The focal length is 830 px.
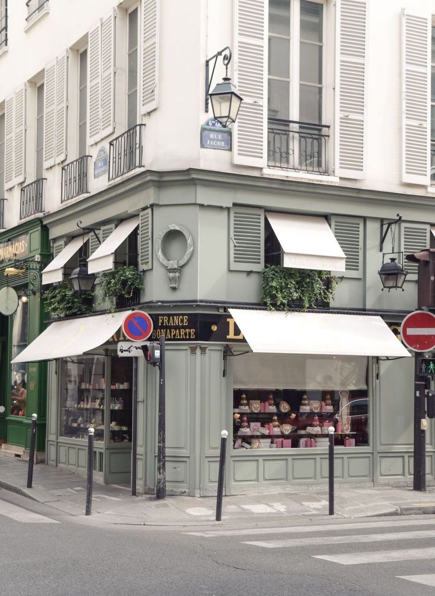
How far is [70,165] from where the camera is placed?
16.5 m

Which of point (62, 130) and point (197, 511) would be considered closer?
point (197, 511)

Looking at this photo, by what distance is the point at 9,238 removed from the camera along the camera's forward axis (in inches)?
768

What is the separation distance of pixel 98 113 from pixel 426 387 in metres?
7.74

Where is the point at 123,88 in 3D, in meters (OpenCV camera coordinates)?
(-1.68, -3.75, 14.91)

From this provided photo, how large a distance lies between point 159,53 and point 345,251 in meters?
4.50

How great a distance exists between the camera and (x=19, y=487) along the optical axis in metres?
13.9

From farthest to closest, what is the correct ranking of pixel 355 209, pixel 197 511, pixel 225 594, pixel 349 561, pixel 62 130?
pixel 62 130 > pixel 355 209 > pixel 197 511 > pixel 349 561 > pixel 225 594

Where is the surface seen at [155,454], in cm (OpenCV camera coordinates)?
(-97, 246, 1309)

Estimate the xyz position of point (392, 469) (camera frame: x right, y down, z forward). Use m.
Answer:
(2.98, 2.92, 14.17)

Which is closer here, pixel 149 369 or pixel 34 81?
pixel 149 369

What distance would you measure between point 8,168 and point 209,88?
8262 mm

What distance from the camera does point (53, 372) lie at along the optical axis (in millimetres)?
16922

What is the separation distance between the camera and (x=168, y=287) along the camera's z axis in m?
13.3

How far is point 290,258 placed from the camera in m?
13.4

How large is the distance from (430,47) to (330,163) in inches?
126

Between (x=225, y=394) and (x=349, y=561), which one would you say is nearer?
(x=349, y=561)

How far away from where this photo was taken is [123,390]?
1491 cm

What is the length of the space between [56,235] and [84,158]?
2.04m

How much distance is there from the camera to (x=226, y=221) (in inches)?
526

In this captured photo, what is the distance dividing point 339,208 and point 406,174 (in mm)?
1468

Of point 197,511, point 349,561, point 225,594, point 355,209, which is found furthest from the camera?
point 355,209

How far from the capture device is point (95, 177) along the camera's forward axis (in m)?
15.4
